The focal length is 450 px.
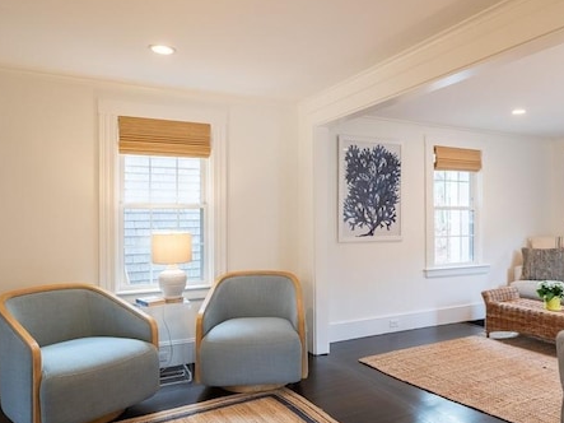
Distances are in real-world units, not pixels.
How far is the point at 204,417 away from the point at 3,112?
2.67 metres

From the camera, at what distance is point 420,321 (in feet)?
16.5

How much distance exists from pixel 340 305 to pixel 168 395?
6.46ft

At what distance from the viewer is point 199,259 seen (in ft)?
13.8

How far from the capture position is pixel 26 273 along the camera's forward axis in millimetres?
3621

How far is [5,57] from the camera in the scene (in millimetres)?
3357

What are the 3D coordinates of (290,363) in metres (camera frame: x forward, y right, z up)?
(3.27, 0.07, -1.12)

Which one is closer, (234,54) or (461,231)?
(234,54)

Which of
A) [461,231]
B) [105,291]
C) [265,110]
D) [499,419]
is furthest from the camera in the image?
[461,231]

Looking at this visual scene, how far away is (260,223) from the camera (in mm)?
4363

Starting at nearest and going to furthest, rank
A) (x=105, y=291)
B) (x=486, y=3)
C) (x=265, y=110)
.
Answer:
(x=486, y=3) < (x=105, y=291) < (x=265, y=110)

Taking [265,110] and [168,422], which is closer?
[168,422]

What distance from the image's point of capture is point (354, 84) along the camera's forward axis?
356cm

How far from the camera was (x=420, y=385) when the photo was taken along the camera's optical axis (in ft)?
10.8

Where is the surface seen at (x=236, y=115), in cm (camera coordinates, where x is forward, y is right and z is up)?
(429, -42, 90)

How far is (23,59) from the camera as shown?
11.1ft

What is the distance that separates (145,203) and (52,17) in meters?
1.69

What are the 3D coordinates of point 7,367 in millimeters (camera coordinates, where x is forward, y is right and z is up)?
(2834, -1629, -935)

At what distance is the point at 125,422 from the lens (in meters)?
2.92

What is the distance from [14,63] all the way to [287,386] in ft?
10.2

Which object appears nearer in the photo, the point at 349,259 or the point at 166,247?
the point at 166,247

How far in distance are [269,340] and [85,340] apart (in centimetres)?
125

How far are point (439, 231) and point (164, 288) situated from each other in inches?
131
